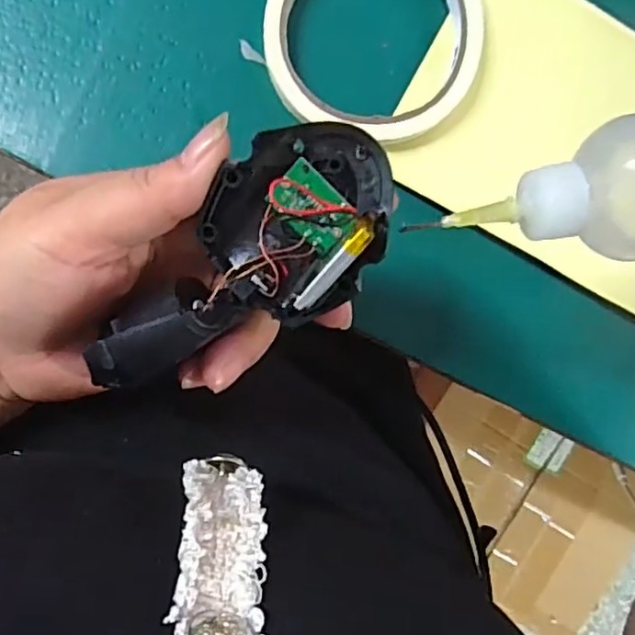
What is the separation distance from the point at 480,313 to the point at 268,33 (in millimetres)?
158

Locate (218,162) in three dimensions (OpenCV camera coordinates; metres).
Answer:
(-0.031, -0.046, 0.189)

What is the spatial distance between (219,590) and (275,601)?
1.4 centimetres

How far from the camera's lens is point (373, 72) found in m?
0.291

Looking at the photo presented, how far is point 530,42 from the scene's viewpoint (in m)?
0.295

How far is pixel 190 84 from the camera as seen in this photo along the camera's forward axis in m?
0.281

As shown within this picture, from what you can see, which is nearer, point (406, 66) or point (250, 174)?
point (250, 174)

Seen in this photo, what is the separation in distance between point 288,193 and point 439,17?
0.480 ft

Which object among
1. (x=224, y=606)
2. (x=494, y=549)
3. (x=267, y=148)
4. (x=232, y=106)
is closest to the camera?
(x=224, y=606)

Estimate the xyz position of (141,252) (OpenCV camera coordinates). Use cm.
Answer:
(-6.1, -2.1, 20.8)

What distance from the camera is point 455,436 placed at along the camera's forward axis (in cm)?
94.2

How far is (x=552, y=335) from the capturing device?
0.971ft

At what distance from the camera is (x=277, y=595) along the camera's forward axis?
0.152 m

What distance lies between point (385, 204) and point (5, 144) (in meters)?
0.183

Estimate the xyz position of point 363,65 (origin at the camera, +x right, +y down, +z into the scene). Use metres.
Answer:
(0.019, -0.112, 0.290)

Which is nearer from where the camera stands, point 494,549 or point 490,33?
point 490,33

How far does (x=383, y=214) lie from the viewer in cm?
19.5

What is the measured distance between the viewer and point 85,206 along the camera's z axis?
0.606ft

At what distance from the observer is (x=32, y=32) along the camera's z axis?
0.272 m

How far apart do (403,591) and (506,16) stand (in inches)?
9.79

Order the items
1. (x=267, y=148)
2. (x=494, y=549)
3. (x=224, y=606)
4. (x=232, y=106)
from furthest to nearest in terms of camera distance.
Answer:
(x=494, y=549)
(x=232, y=106)
(x=267, y=148)
(x=224, y=606)

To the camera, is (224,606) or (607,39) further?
(607,39)
